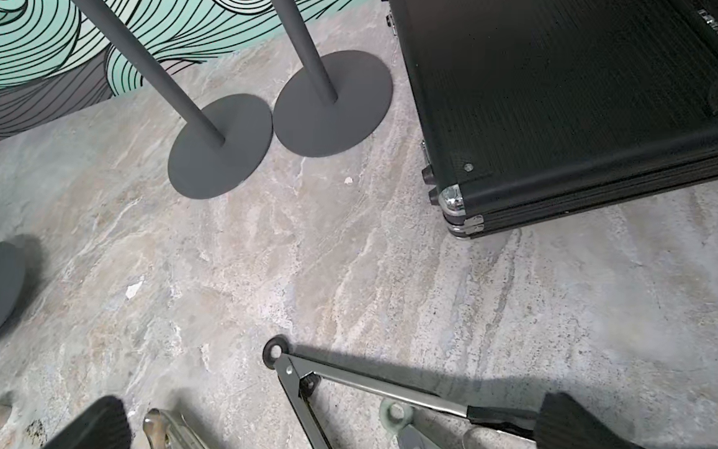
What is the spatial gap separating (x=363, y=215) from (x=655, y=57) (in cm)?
24.4

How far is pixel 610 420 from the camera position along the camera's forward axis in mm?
279

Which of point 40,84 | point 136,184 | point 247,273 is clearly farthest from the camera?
point 40,84

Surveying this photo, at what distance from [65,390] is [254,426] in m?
0.205

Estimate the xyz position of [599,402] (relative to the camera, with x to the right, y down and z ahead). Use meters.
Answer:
(0.146, 0.100, 0.284)

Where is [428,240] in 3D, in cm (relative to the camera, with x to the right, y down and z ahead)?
(5.7, 1.0, 35.9)

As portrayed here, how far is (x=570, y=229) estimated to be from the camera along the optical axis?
0.332 metres

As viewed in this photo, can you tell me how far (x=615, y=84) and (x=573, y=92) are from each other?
0.027 m

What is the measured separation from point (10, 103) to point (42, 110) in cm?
4.8

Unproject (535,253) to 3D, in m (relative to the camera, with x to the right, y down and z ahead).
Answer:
(0.132, 0.018, 0.332)

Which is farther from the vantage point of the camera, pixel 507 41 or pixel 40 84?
pixel 40 84

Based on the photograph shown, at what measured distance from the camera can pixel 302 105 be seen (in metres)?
0.464

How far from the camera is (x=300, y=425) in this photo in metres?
0.318

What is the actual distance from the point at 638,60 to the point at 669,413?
21.7 centimetres

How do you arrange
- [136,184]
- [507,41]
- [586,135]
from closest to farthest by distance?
[586,135] → [507,41] → [136,184]

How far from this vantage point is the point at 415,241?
36.2 cm

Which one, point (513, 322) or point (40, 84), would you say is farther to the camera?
point (40, 84)

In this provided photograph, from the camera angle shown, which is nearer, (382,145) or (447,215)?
(447,215)

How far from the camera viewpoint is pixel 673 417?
0.272 meters

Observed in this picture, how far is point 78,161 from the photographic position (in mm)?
540

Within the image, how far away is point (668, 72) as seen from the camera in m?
0.300

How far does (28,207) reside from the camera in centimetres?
52.6

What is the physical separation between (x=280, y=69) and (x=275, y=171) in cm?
15.3
